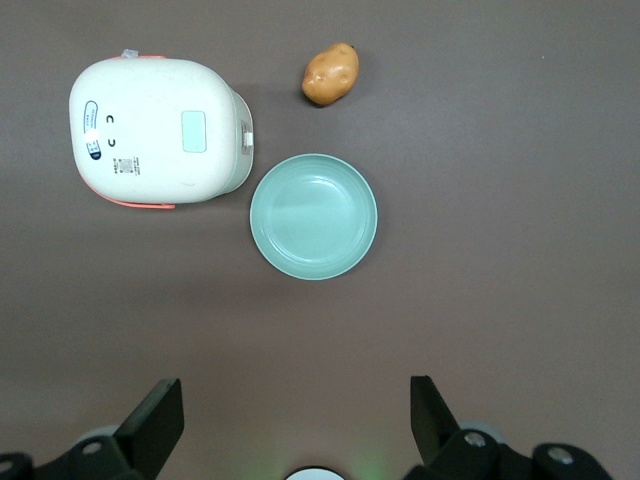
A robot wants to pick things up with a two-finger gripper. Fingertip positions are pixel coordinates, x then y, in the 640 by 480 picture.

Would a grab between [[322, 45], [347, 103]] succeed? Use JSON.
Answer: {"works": true}

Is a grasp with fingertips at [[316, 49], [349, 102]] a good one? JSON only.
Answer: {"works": true}

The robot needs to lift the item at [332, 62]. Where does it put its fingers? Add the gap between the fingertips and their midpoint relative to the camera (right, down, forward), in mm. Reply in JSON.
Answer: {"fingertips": [[315, 51], [346, 102]], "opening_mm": 85, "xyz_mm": [10, -239, 561]}

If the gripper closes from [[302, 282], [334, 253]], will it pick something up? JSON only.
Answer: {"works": false, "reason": "finger_hits_object"}

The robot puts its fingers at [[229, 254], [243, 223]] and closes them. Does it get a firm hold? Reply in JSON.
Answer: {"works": false, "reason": "misses"}

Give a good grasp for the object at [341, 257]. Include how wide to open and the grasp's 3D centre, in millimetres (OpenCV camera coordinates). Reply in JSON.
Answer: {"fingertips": [[308, 248], [327, 287]], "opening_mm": 72, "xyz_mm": [-11, 44, 633]}

